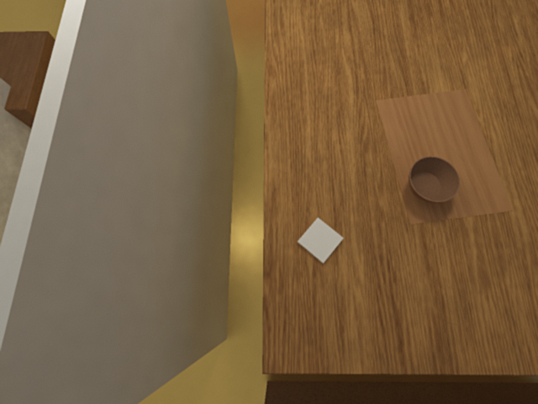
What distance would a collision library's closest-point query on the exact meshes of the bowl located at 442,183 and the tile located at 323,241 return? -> approx. 16.8 cm
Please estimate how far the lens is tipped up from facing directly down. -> approx. 18 degrees
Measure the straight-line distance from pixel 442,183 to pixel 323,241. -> approx. 28.4 cm
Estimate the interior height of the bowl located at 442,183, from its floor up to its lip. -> approx. 3.9 cm
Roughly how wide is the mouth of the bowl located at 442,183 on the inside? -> approx. 9.4 cm
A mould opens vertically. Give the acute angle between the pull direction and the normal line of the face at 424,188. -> approx. 0 degrees
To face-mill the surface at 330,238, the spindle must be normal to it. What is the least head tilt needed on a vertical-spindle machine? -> approx. 0 degrees
